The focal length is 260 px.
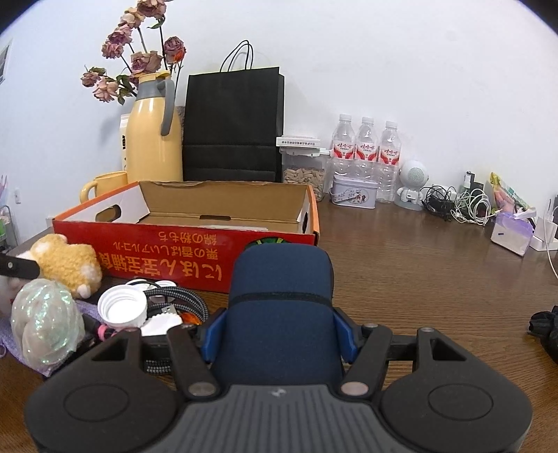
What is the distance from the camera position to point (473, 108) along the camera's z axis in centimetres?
52.7

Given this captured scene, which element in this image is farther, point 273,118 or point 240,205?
point 273,118

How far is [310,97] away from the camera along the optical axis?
617 millimetres

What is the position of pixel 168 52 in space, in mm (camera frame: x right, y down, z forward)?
(-266, -476, 441)

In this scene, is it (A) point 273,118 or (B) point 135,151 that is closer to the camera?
(B) point 135,151

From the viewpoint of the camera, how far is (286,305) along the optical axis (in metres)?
0.113

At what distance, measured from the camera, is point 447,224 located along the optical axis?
53.2 centimetres

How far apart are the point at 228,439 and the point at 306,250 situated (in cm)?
10.9

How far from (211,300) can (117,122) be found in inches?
34.01

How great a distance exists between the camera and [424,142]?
0.611 metres

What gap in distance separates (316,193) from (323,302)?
0.513 meters

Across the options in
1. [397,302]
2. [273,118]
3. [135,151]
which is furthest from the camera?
[273,118]

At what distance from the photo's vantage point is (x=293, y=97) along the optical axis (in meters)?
0.624

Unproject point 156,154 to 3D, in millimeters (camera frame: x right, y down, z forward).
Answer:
(-269, -213, 494)

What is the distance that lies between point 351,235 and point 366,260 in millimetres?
86

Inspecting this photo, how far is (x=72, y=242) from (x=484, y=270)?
1.953 ft

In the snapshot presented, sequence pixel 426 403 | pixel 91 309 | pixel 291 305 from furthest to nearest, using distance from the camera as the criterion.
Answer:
pixel 91 309, pixel 291 305, pixel 426 403

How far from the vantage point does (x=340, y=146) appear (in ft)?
2.036

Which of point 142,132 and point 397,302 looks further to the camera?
point 142,132

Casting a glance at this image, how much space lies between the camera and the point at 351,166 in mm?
632

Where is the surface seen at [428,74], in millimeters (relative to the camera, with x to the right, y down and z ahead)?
(424, -506, 520)

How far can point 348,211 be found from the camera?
0.555 metres

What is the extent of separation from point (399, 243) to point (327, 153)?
271 mm
